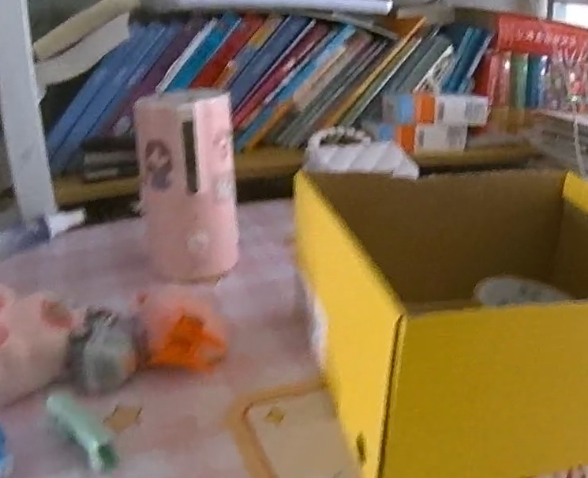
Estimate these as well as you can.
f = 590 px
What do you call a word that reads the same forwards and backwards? A palindrome.
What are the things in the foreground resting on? A table with a pale pink checked covering.
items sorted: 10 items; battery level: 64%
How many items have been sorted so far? 10 items have been sorted so far.
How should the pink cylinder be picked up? Grip its sides gently, keeping it upright.
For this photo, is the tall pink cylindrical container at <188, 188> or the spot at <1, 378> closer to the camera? the spot at <1, 378>
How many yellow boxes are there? There is one yellow box.
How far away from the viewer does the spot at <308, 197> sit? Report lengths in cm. 40.1 centimeters
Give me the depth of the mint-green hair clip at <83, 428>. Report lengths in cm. 31.2 centimeters
